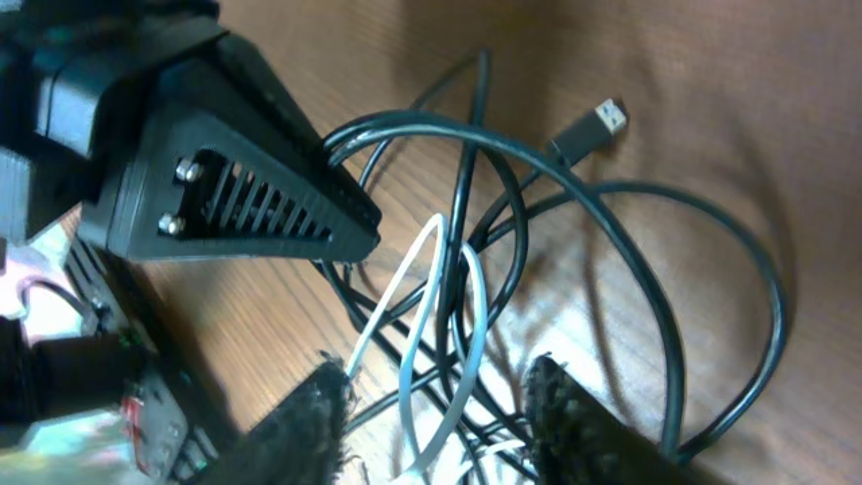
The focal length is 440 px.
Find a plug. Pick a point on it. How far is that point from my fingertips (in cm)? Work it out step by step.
Where the fingertips would meet: pixel (426, 401), depth: about 9.5 cm
Plug: pixel (590, 134), depth: about 18.8 cm
Ahead = object depth - fingertip depth = 18.8 - 9.5 = 9.3 cm
Right of the fingertips: about 7.1 cm
Down from the fingertips: about -8.1 cm
Straight-line distance = sqrt(ahead^2 + right^2 + down^2) = sqrt(9.3^2 + 7.1^2 + (-8.1)^2) = 14.2 cm
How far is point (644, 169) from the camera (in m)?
0.184
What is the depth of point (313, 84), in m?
0.301
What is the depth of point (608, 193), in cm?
19.1
